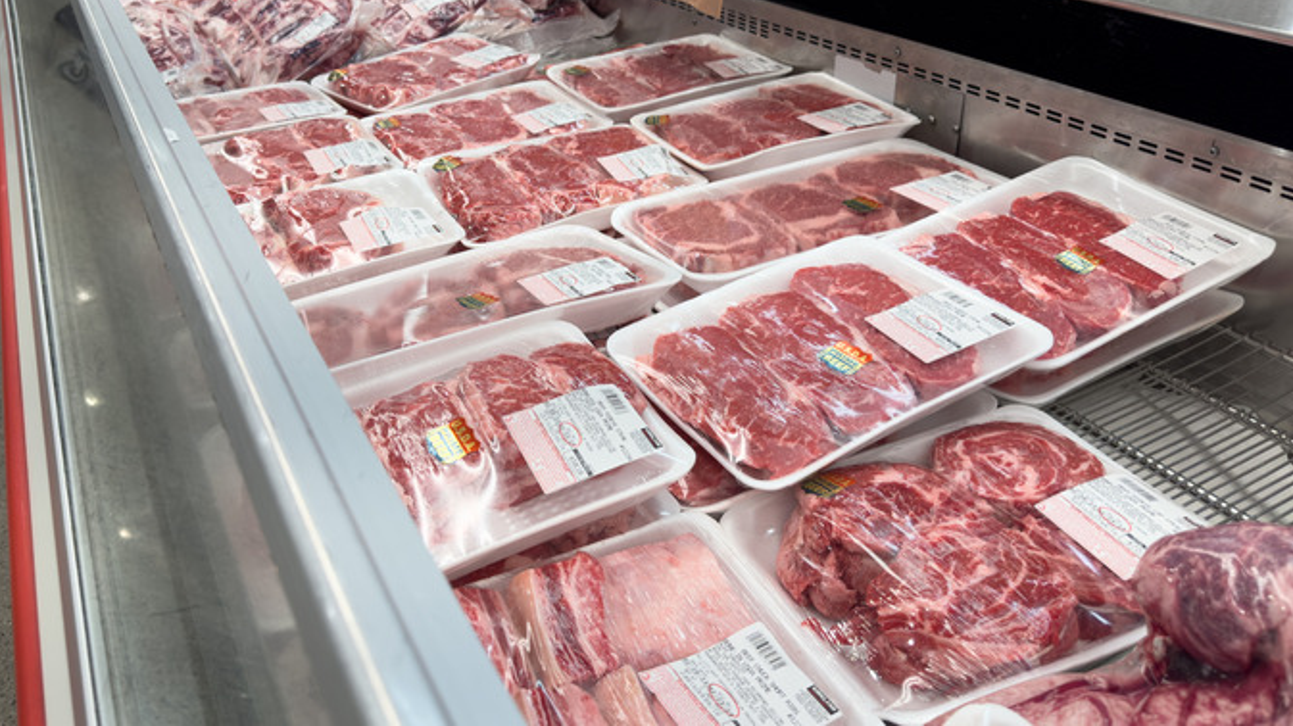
est. length of the white price label located at (1117, 519): 113 mm
depth of the steak package located at (821, 356): 925 mm
